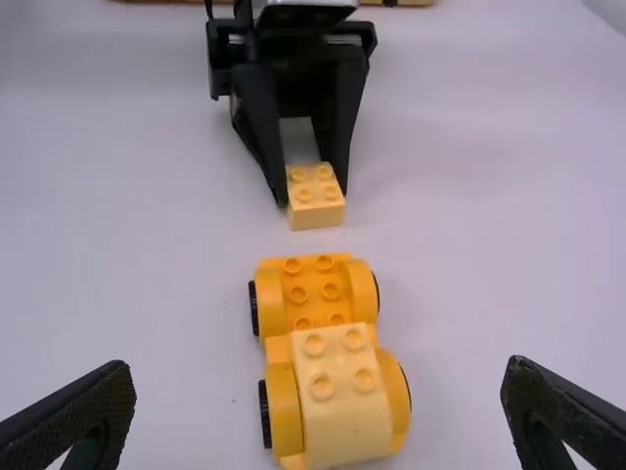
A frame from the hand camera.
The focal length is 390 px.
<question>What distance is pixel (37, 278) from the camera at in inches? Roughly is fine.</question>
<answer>It's roughly 8 in from the lens.</answer>
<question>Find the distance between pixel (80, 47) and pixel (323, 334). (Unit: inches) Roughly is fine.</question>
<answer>13 in or so.</answer>
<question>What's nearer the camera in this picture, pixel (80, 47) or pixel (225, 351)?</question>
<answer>Pixel (225, 351) sits closer.</answer>
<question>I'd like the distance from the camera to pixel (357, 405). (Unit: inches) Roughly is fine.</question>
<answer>It's 6 in away.</answer>
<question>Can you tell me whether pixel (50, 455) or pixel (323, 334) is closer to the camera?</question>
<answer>Pixel (50, 455), it seems.</answer>
